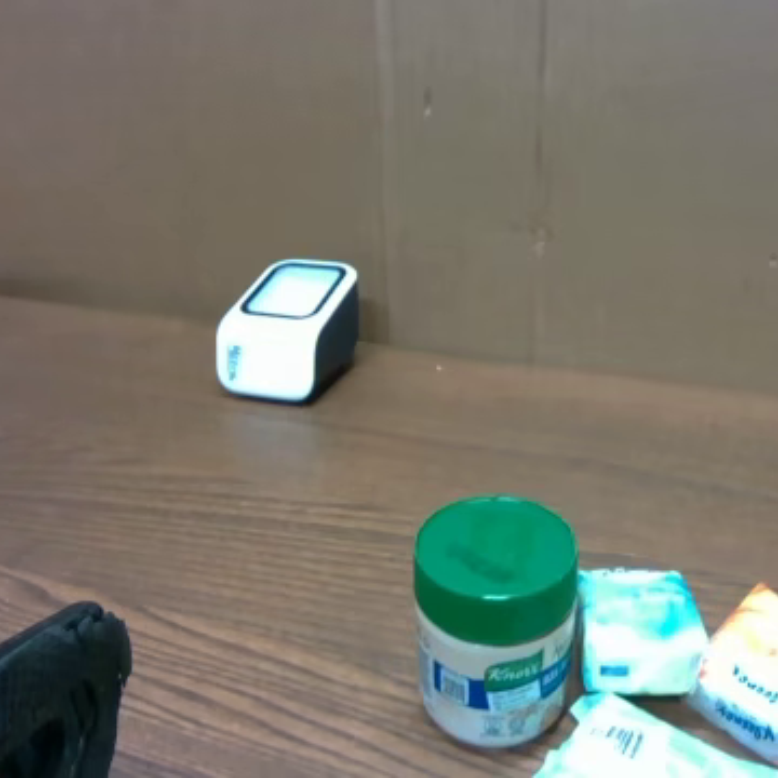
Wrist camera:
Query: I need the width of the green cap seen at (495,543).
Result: 0.060 m
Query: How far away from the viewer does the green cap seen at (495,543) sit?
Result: 0.275 m
